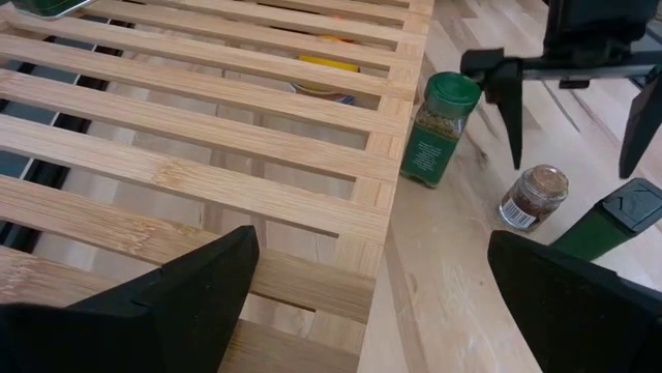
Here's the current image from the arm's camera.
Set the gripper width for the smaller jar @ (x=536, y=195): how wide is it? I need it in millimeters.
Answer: 40 millimeters
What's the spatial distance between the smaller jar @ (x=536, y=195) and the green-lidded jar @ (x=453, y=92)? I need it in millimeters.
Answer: 114 millimeters
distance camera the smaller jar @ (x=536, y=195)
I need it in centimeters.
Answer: 28.5 centimeters
